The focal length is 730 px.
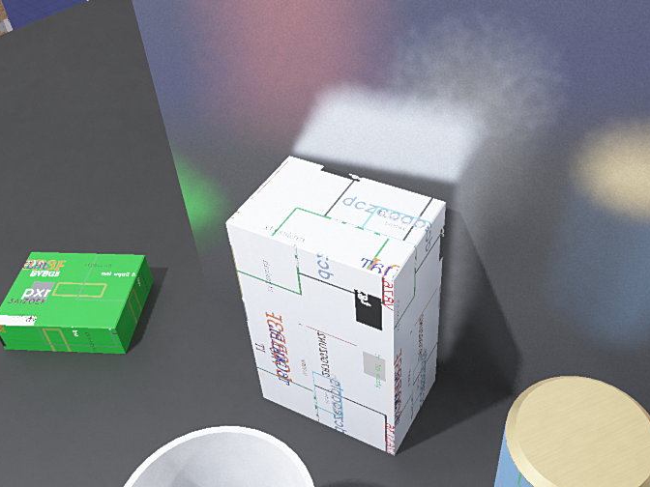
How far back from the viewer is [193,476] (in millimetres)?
354

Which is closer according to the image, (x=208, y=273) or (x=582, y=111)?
(x=582, y=111)

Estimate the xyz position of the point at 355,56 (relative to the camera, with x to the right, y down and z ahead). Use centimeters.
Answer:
(1.5, -9.0, 35.0)

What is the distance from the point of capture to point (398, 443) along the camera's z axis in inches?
17.29

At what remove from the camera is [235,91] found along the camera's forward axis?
1.309 feet

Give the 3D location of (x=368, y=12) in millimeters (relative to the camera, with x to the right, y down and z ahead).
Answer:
(20, -105, 331)

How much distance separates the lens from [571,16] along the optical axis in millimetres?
291

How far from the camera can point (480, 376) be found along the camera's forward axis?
0.469 meters

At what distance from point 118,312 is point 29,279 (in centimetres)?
8.0

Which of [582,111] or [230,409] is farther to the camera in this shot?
[230,409]

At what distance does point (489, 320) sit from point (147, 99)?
47.3cm

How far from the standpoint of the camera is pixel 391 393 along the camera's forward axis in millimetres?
398

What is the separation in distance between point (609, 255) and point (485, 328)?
10.0 cm

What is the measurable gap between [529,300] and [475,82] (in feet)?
0.452

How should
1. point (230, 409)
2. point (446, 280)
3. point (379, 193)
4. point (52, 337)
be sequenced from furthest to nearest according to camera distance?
point (52, 337), point (230, 409), point (446, 280), point (379, 193)

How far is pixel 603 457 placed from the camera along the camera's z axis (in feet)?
0.978

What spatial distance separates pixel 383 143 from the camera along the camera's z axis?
377 mm

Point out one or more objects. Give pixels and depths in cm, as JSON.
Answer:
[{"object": "box", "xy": [341, 297], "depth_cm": 36.4}]
